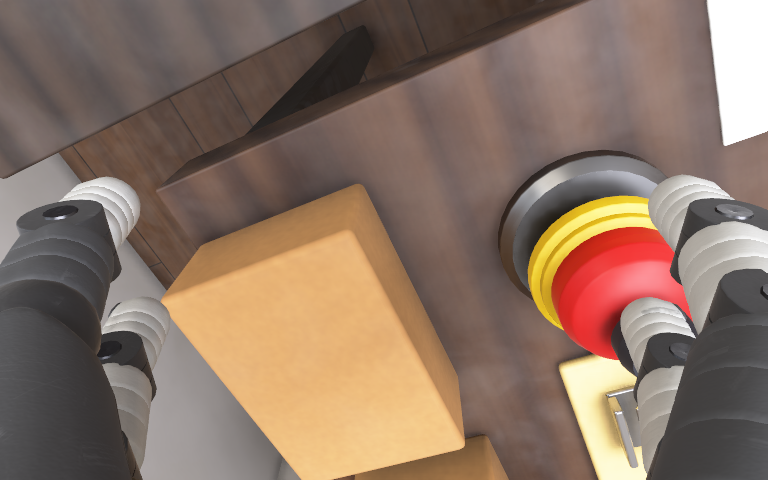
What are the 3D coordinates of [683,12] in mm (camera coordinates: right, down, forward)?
(137, -104, 223)

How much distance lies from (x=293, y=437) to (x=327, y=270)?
123 mm

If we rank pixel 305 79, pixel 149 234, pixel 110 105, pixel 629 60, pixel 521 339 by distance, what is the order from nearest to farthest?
pixel 629 60, pixel 110 105, pixel 521 339, pixel 305 79, pixel 149 234

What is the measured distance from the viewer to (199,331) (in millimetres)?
253

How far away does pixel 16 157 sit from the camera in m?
0.28

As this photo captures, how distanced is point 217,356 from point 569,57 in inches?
9.24

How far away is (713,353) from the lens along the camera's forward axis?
64 mm

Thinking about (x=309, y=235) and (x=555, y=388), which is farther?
(x=555, y=388)

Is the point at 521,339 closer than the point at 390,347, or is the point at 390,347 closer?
the point at 390,347

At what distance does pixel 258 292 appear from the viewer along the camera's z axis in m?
0.24

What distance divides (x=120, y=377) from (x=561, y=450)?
351mm

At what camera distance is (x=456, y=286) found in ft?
1.00

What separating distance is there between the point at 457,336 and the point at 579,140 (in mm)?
145

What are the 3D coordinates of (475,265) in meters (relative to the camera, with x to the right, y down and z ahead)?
(0.055, 0.015, 0.295)

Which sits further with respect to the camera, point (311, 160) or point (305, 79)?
point (305, 79)

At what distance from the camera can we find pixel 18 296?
0.245 feet

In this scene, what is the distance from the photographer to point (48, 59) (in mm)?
248

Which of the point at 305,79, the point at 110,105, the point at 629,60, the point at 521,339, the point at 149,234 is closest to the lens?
the point at 629,60

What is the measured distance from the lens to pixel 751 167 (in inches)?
10.10

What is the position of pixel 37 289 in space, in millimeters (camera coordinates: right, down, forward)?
(-54, 8, 76)

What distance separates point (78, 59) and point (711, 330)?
0.29 meters

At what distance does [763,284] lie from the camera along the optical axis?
7.5 centimetres

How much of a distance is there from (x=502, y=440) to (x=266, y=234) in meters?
0.24
